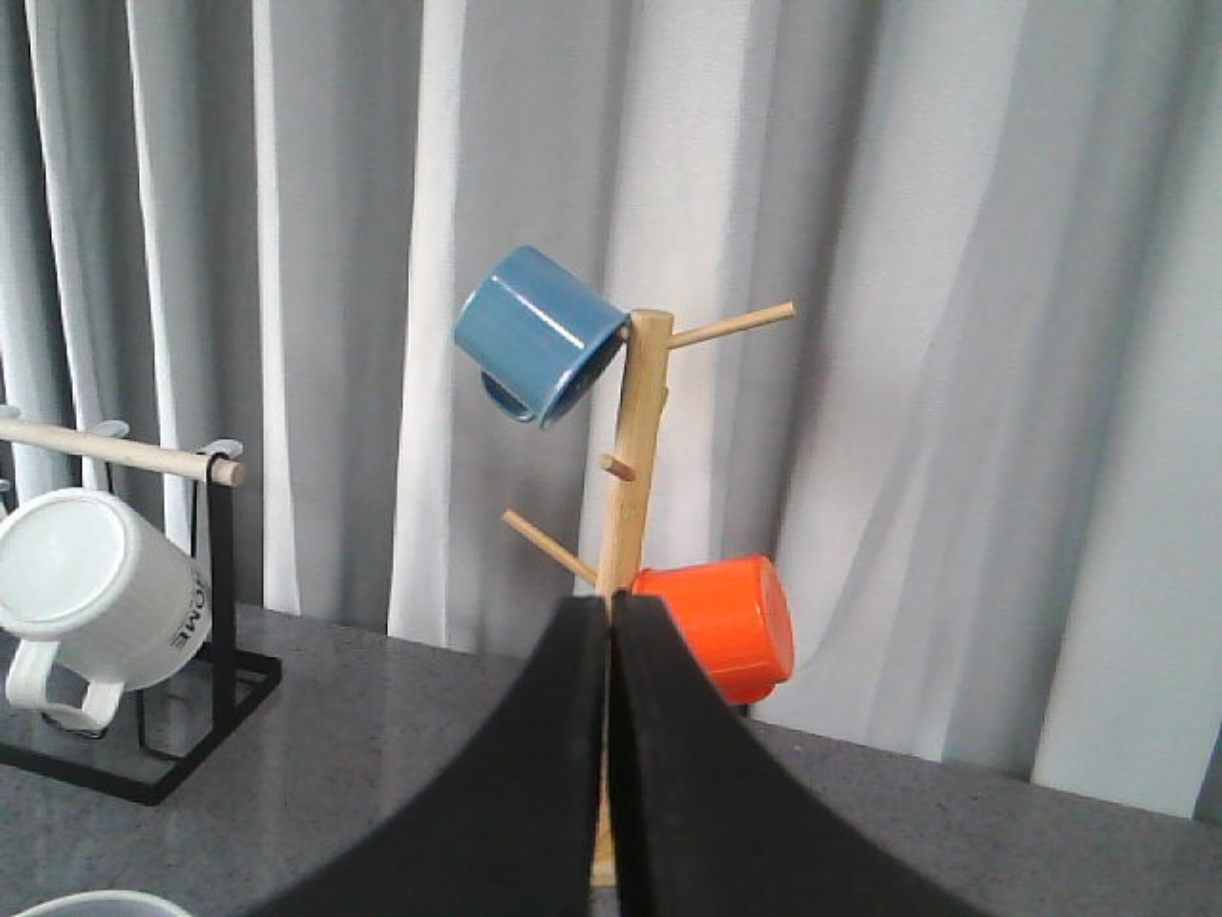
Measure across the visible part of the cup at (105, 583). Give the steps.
Real size ≈ 12.3 cm
Opposite edges: (105, 493), (105, 726)
Size in the image = 726 - 493 = 233 px
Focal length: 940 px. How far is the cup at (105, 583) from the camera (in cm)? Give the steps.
Depth = focal length * real size / size in the image = 940 * 12.3 / 233 = 49.6 cm
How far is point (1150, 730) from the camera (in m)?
0.576
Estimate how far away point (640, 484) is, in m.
0.483
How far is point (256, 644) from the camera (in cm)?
66.6
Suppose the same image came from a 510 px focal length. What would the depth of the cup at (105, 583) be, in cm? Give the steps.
Depth = focal length * real size / size in the image = 510 * 12.3 / 233 = 26.9 cm
